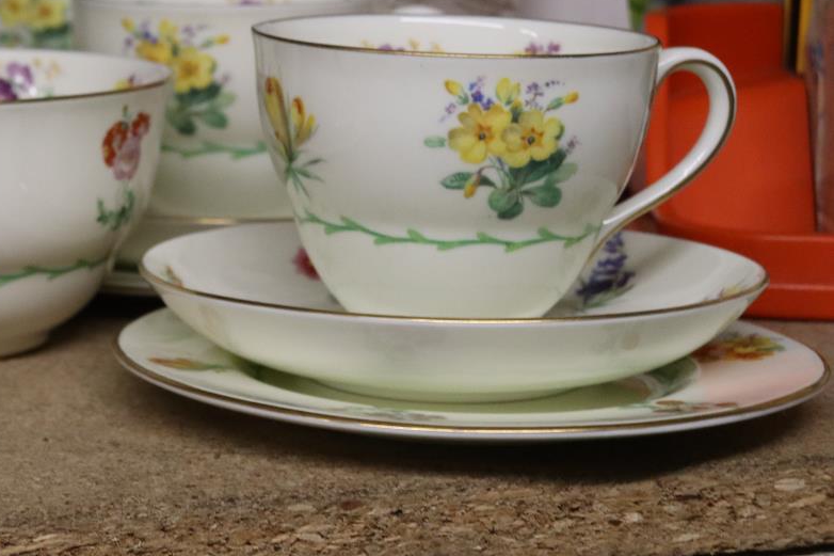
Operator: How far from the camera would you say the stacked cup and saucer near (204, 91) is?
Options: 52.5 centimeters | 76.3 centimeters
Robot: 76.3 centimeters
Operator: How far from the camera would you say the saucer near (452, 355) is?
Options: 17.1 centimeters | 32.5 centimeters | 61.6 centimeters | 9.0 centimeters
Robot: 61.6 centimeters
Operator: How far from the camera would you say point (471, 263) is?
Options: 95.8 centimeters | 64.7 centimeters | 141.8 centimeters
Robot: 64.7 centimeters
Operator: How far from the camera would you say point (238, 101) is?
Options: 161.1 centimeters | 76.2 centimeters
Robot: 76.2 centimeters
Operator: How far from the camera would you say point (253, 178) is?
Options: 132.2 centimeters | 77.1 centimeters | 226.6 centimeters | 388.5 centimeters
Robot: 77.1 centimeters
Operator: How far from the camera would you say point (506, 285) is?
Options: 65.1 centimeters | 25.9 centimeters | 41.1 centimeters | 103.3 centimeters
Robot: 65.1 centimeters
